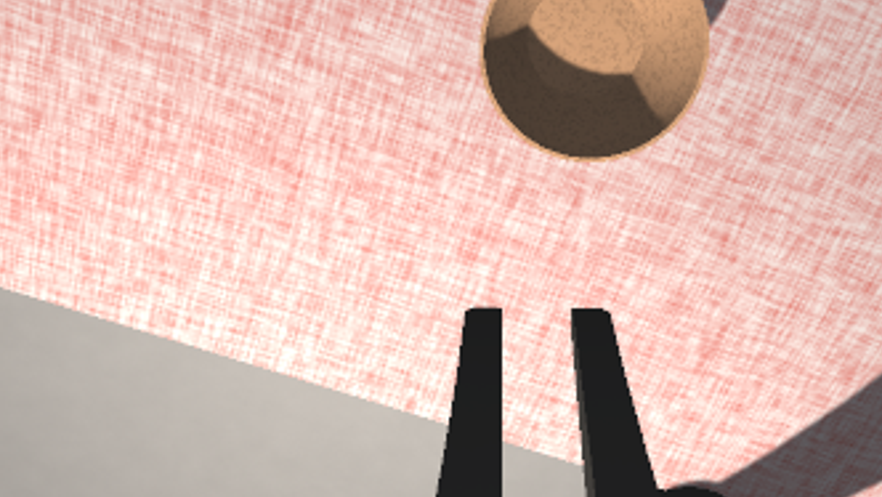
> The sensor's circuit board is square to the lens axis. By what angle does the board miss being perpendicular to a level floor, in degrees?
66
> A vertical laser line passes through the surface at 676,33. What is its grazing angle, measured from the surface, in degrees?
28
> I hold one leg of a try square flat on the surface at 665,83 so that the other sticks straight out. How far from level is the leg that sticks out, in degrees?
27
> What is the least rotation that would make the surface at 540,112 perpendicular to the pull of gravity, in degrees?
62
